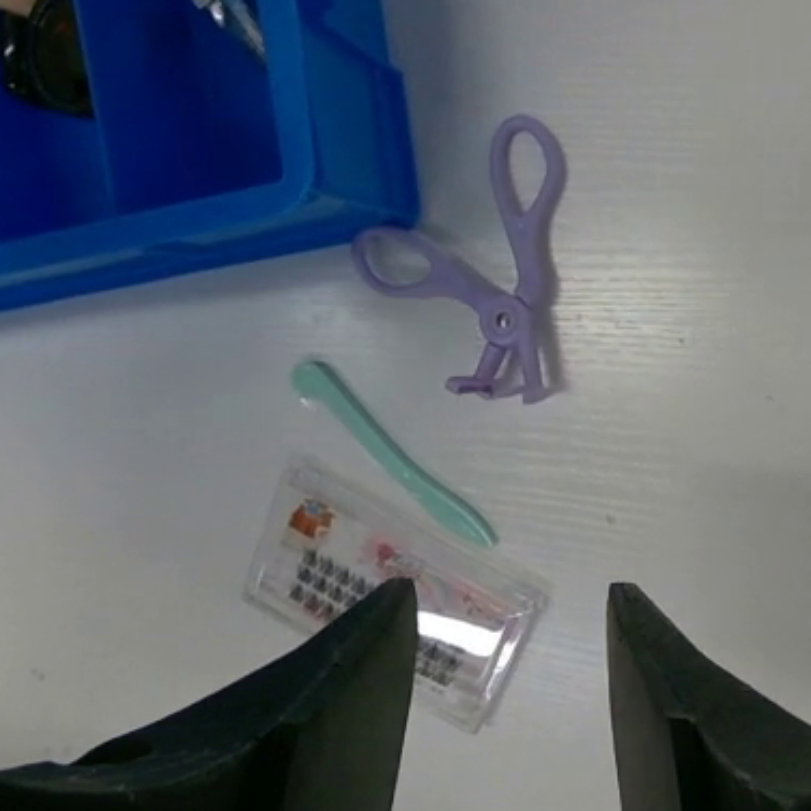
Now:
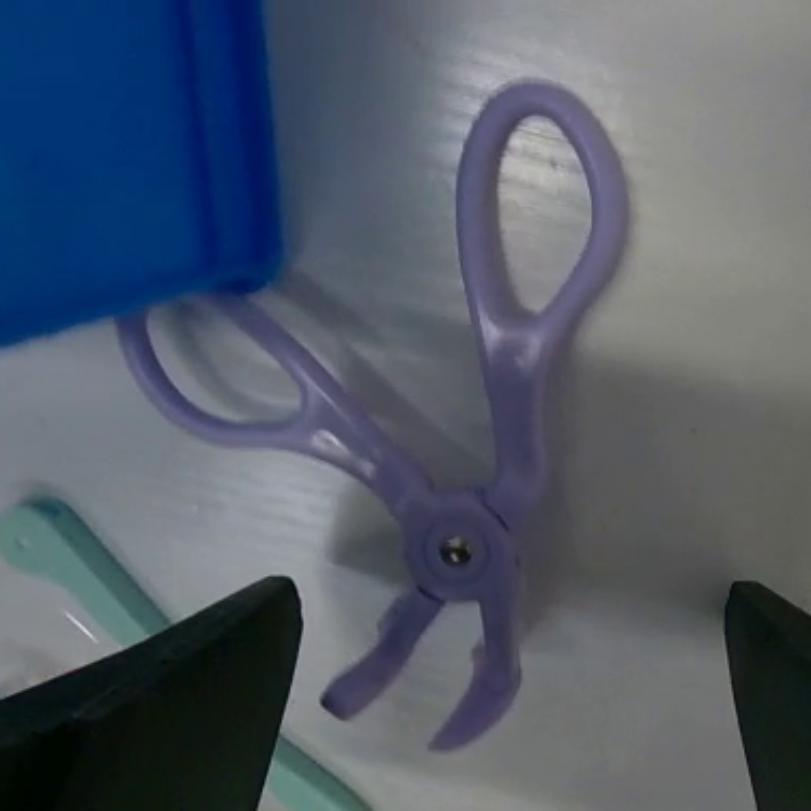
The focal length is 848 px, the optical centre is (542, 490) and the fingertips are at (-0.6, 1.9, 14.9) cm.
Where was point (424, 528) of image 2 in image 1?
[488, 311]
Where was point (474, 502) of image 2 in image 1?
[508, 294]
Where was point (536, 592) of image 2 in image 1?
[550, 356]
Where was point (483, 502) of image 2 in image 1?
[514, 294]
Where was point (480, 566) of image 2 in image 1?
[515, 325]
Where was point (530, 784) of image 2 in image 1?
[565, 481]
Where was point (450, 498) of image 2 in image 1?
[498, 294]
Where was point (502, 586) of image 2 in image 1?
[528, 335]
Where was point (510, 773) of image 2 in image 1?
[554, 476]
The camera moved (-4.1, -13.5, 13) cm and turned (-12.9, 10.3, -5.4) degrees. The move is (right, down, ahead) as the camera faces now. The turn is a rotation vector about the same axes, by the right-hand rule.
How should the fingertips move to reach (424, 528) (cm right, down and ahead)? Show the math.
Same point in image 1: (488, 311)
Lens distortion: small
Without the rotation = (488, 311) rotated by (12.9, -10.3, 5.4) degrees = (349, 77)
Shift in y = 77 - 528 = -451 px
Pixels from centre = 77 - 490 = -413 px
Depth = (focal length * move down - pixels from centre * move ahead) / shift = (848 * (-13.5) - (-413) * 13) / (-451) = (-11448 - (-5369)) / (-451) = -6079 / (-451) = 13.5 cm
Right of the camera = (x - centre x) * depth / focal length = (424 - 542) * 13.5 / 848 = -1.9 cm
Down from the camera = (y - centre y) * depth / focal length = (528 - 490) * 13.5 / 848 = 0.6 cm
Offset = (right, down, depth) - fingertips = (-1.9, 0.6, 13.5) - (-0.6, 1.9, 14.9) = (-1.3, -1.3, -1.4) cm
Is that point where the fingertips would close? no
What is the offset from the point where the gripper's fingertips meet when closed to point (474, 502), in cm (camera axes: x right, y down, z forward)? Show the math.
Same point in image 1: (508, 294)
Lens distortion: small
Without the rotation = (508, 294) rotated by (12.9, -10.3, 5.4) degrees = (373, 60)
Shift in y = 60 - 502 = -442 px
Pixels from centre = 60 - 490 = -430 px
Depth = (focal length * move down - pixels from centre * move ahead) / shift = (848 * (-13.5) - (-430) * 13) / (-442) = (-11448 - (-5590)) / (-442) = -5858 / (-442) = 13.3 cm
Right of the camera = (x - centre x) * depth / focal length = (474 - 542) * 13.3 / 848 = -1.1 cm
Down from the camera = (y - centre y) * depth / focal length = (502 - 490) * 13.3 / 848 = 0.2 cm
Offset = (right, down, depth) - fingertips = (-1.1, 0.2, 13.3) - (-0.6, 1.9, 14.9) = (-0.5, -1.7, -1.6) cm
Is that point where the fingertips would close? no
